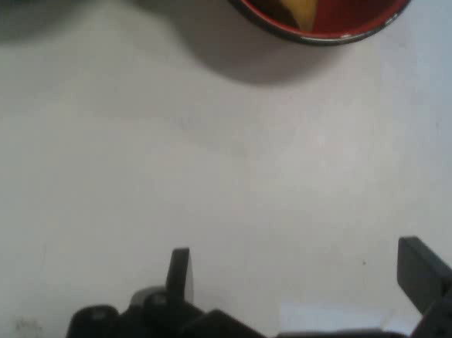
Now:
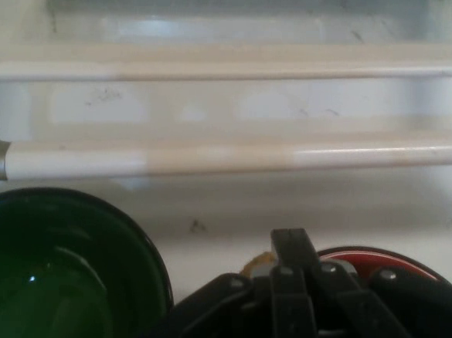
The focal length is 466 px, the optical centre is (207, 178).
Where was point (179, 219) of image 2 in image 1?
out of view
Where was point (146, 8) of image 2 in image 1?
out of view
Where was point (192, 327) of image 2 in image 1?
moved
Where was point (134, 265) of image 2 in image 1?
out of view
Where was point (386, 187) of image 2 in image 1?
out of view
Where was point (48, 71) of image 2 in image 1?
out of view
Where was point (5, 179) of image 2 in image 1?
out of view
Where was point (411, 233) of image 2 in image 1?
out of view
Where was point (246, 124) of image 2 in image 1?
out of view
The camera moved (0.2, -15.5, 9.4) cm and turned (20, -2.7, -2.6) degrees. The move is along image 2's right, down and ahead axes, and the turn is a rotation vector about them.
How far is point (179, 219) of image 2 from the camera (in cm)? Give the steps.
Match in image 1: out of view, so can't triangulate
Estimated depth ≈ 34.0 cm
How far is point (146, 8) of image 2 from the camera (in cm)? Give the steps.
Match in image 1: out of view, so can't triangulate
Estimated depth ≈ 42.7 cm
